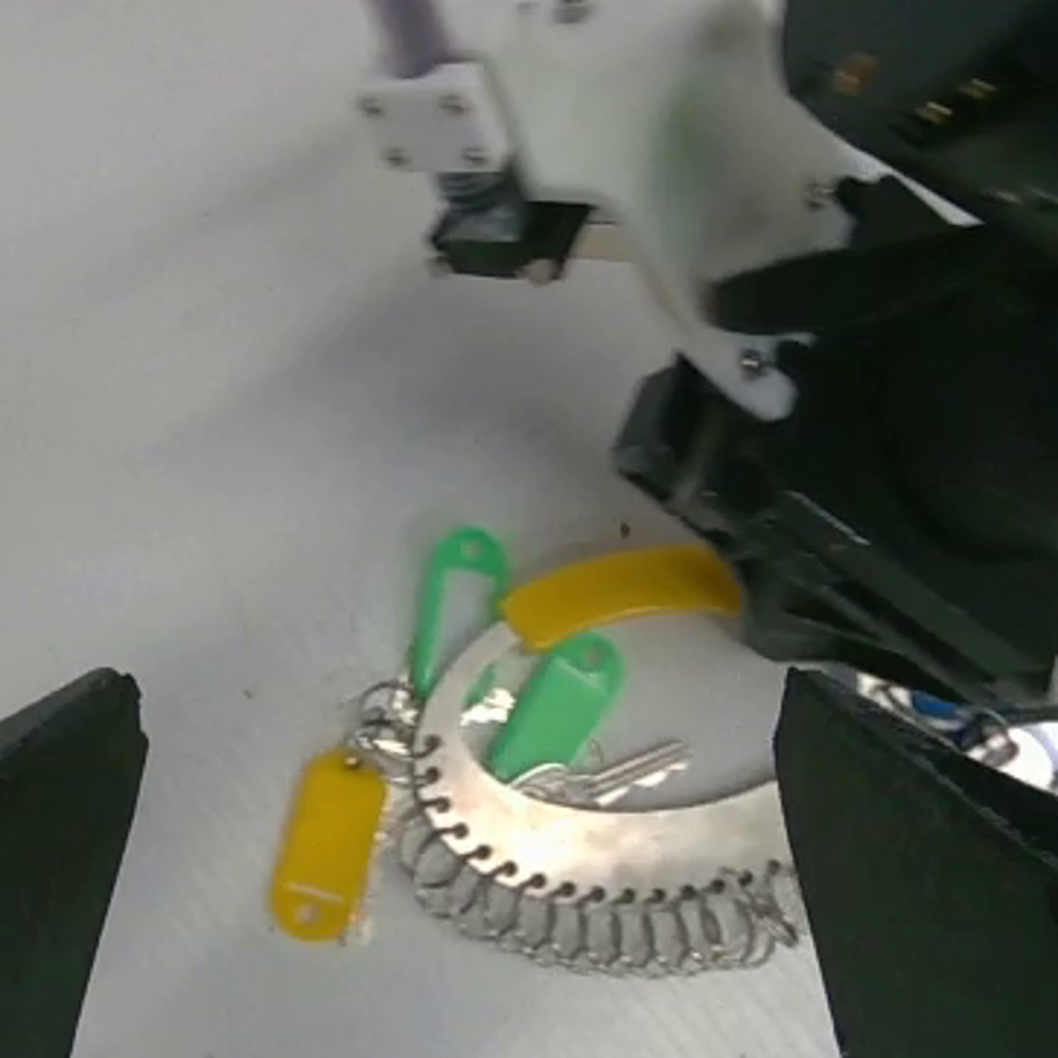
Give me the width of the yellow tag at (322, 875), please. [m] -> About 0.02 m
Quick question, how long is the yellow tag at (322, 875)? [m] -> About 0.05 m
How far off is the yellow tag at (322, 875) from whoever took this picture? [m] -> About 0.29 m
